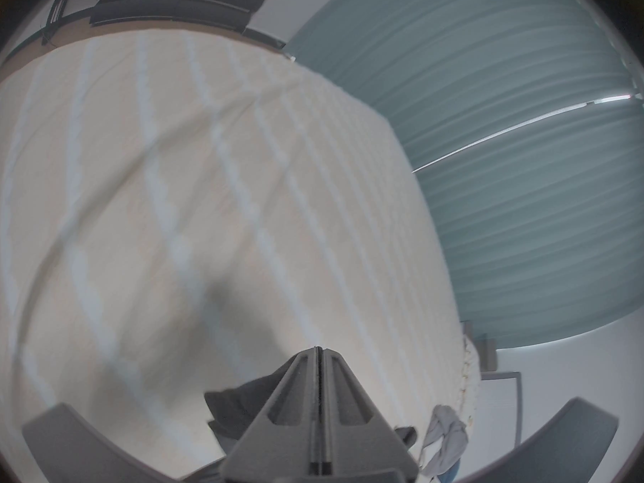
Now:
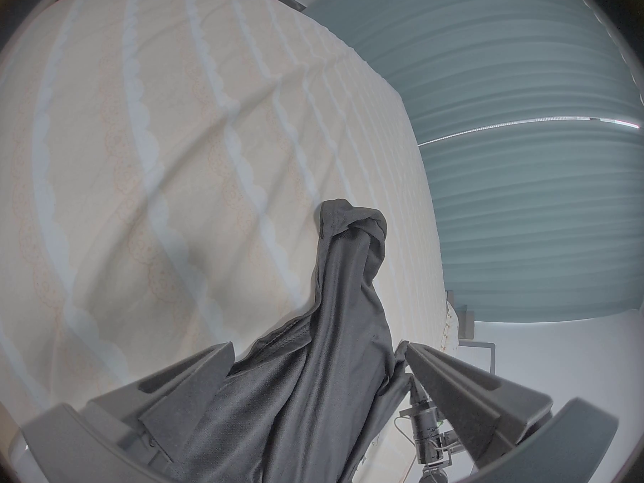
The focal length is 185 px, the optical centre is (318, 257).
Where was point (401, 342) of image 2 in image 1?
[395, 426]
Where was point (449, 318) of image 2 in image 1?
[468, 355]
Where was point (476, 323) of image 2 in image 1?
[498, 351]
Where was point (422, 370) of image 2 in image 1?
on the gripper
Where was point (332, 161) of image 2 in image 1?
[248, 239]
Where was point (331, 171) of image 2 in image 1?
[244, 257]
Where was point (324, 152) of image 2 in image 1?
[233, 229]
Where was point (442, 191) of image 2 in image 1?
[446, 216]
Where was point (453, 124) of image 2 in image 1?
[449, 142]
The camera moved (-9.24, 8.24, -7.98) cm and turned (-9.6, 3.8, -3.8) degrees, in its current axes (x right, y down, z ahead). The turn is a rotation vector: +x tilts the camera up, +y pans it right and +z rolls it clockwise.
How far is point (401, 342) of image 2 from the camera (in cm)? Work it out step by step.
Same point in image 1: (395, 426)
Lens distortion: too large to triangulate
Estimated depth ≈ 40.9 cm
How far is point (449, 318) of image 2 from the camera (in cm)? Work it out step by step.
Same point in image 1: (468, 355)
Lens distortion: too large to triangulate
Estimated depth ≈ 117.9 cm
